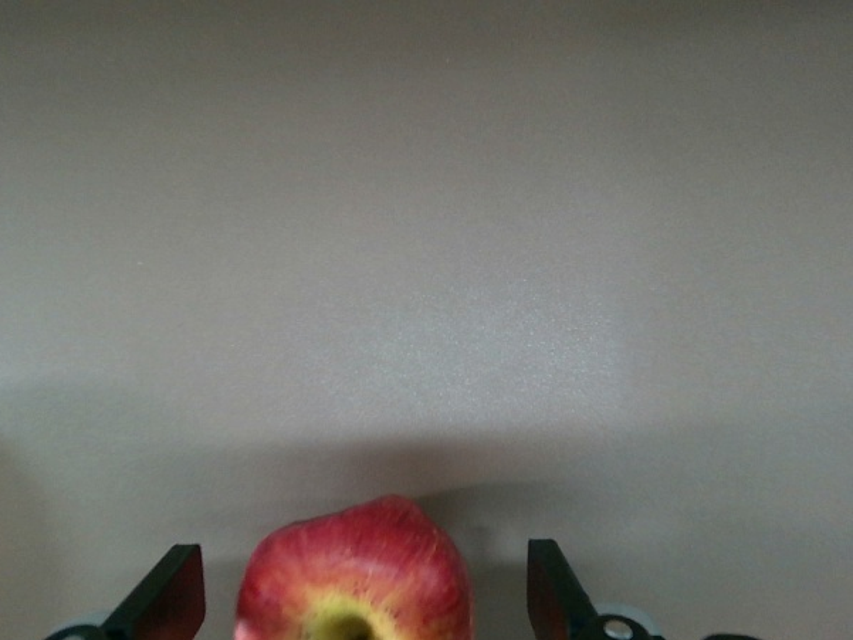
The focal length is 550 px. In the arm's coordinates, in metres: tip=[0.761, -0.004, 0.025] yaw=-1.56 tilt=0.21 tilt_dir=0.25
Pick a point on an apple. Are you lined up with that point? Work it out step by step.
Apple: at (356, 595)
Going straight down, the gripper lands at: (368, 554)
Offset right in the picture: about -0.001 m
Offset up in the picture: about -0.005 m
Picture right, in the arm's axes = (cos(yaw), sin(yaw)) = (cos(-1.56), sin(-1.56)) = (0.011, -1.000)
Picture up, in the arm's axes = (-sin(yaw), cos(yaw)) = (1.000, 0.011)
Move = offset right * picture right + offset up * picture up = -0.001 * (0.011, -1.000) + (-0.005) * (1.000, 0.011) = (-0.005, 0.001) m
New position = tip + move = (0.761, -0.004) + (-0.005, 0.001) = (0.756, -0.003) m
Distance to move = sqrt((-0.005)^2 + 0.001^2) = 0.005 m
Lined up (within 0.02 m)? 0.005 < 0.02, so yes
